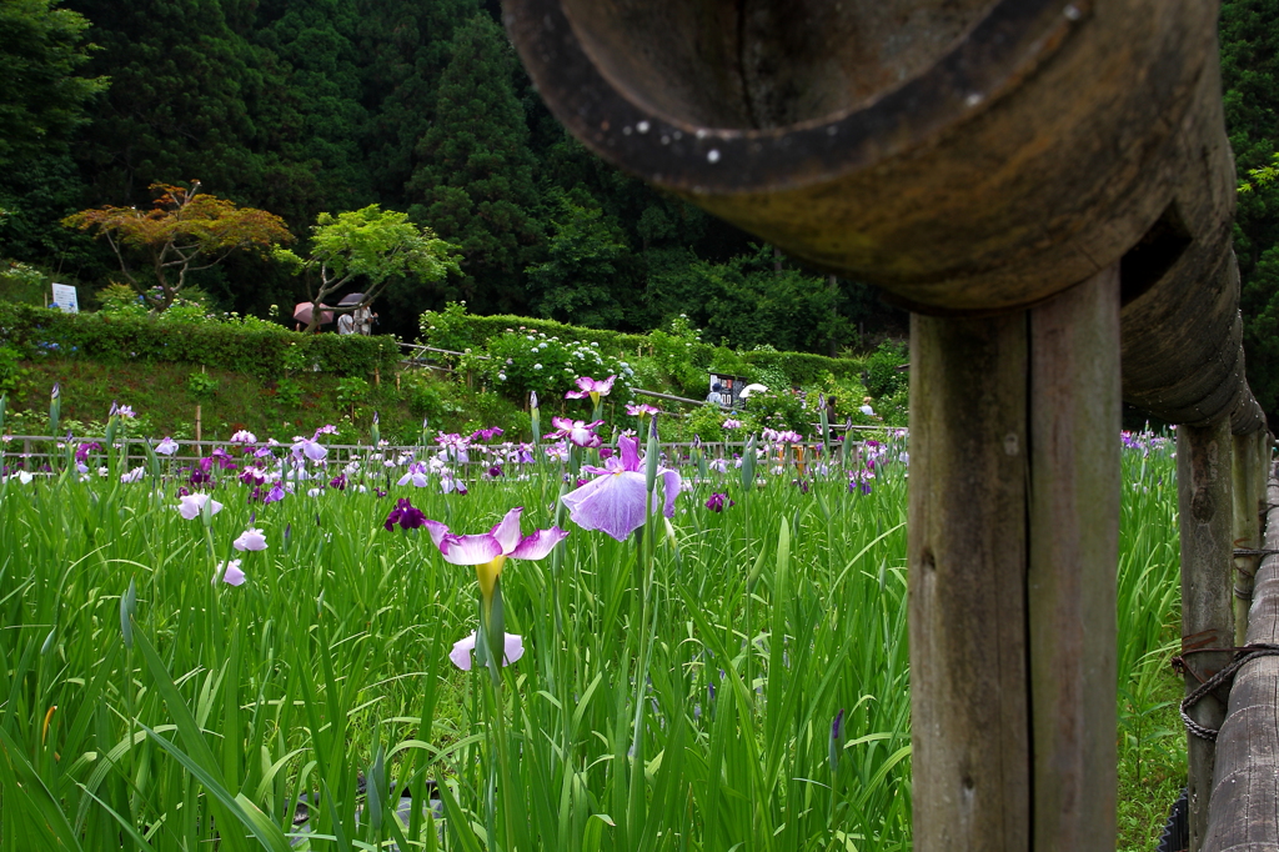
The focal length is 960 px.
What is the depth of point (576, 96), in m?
0.717
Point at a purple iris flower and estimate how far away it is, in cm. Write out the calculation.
Pixel: (493, 547)
Opposite edges: (440, 552), (567, 535)
Span in the image = √((567 - 440)² + (552 - 535)²) = 128 px
Physical span ≈ 11.8 cm
Distance from the camera = focal length · physical span / span in the image = 960 · 11.8 / 128 = 88.5 cm
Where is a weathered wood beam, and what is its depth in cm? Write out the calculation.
Pixel: (1016, 576)
Opposite edges: (1011, 847), (1021, 315)
Span in the image = √((1021 - 1011)² + (847 - 315)²) = 532 px
Physical span ≈ 41.9 cm
Distance from the camera = focal length · physical span / span in the image = 960 · 41.9 / 532 = 75.6 cm
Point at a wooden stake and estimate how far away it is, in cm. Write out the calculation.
Pixel: (1073, 564)
Opposite edges: (1073, 850), (1078, 286)
Span in the image = √((1078 - 1073)² + (850 - 286)²) = 564 px
Physical span ≈ 44.2 cm
Distance from the camera = focal length · physical span / span in the image = 960 · 44.2 / 564 = 75.2 cm
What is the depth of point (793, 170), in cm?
69.7
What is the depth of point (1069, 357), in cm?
74.9
